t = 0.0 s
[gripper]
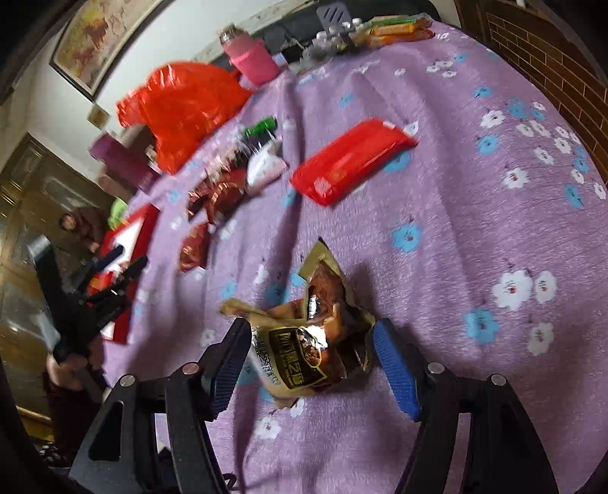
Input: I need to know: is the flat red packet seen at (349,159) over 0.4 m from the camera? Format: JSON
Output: {"estimate": false}
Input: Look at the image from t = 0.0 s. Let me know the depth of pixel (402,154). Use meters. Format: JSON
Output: {"estimate_m": 0.17}
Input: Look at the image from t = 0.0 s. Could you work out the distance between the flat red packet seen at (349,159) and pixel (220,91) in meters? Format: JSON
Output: {"estimate_m": 0.36}
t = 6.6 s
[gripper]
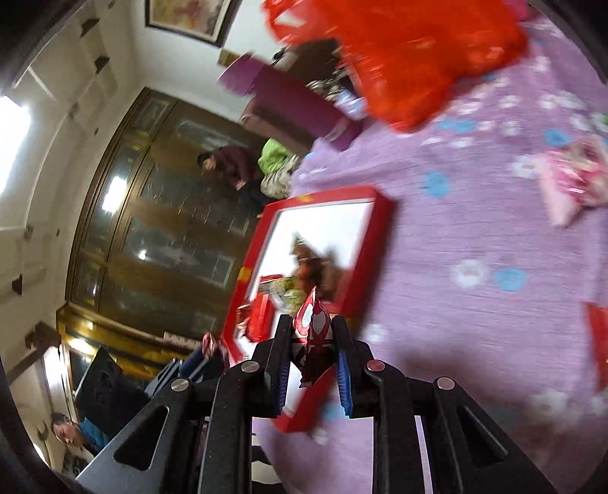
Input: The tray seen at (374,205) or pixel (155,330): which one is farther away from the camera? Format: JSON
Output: {"estimate": "pixel (155,330)"}
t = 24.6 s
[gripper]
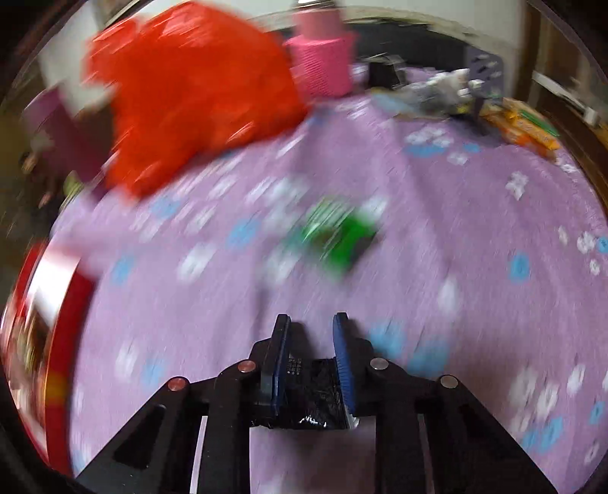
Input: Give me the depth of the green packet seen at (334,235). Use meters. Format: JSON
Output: {"estimate_m": 0.15}
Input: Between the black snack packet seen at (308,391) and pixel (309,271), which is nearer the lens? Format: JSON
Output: {"estimate": "black snack packet seen at (308,391)"}
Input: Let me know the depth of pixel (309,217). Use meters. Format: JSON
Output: {"estimate_m": 0.16}
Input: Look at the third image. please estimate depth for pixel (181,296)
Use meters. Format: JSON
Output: {"estimate_m": 0.14}
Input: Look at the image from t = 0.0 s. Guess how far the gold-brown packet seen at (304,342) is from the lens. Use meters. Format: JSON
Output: {"estimate_m": 0.11}
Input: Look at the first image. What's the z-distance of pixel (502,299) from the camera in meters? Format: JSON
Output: {"estimate_m": 0.10}
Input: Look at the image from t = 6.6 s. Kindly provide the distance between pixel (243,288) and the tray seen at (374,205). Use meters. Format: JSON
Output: {"estimate_m": 0.29}
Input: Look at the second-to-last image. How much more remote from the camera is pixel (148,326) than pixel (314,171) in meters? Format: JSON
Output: {"estimate_m": 2.24}
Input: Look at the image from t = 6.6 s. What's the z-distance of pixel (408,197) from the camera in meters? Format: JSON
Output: {"estimate_m": 0.19}
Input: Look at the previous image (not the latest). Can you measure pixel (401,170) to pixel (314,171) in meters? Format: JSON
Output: {"estimate_m": 0.17}
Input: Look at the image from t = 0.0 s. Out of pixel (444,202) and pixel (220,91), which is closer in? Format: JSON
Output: {"estimate": "pixel (444,202)"}
